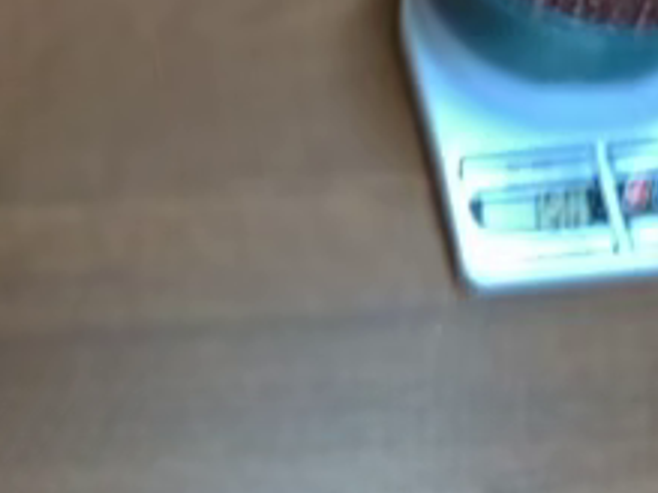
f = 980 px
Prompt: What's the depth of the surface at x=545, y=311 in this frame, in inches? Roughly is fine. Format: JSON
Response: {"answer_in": 19}

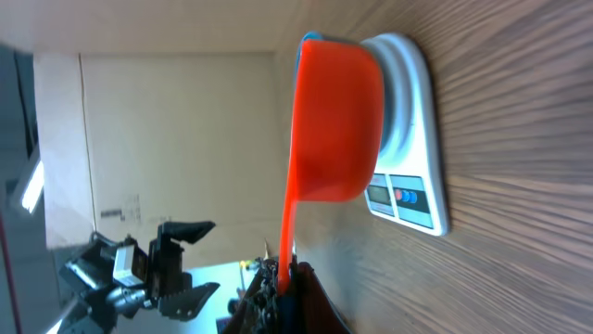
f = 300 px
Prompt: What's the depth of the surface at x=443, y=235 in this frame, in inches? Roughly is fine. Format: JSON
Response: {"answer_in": 12}

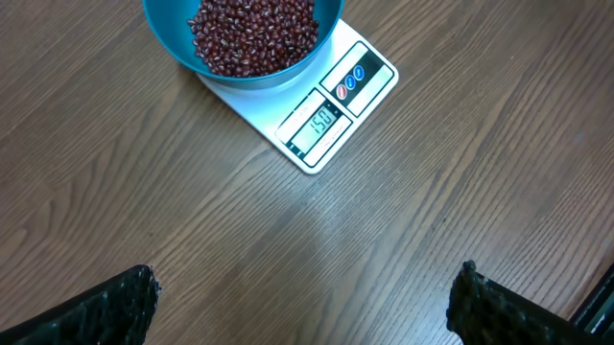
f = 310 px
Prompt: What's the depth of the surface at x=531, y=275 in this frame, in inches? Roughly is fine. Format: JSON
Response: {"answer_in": 13}

